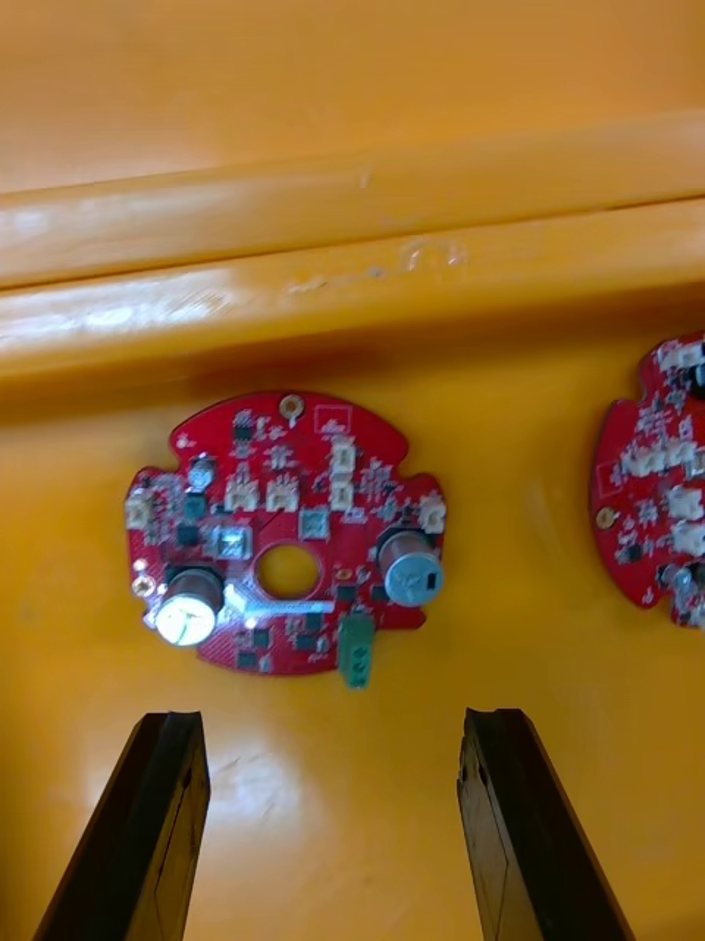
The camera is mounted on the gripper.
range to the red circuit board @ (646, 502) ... 17.0 cm.
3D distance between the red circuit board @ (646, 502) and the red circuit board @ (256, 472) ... 11.5 cm.
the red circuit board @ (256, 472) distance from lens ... 16.2 cm.
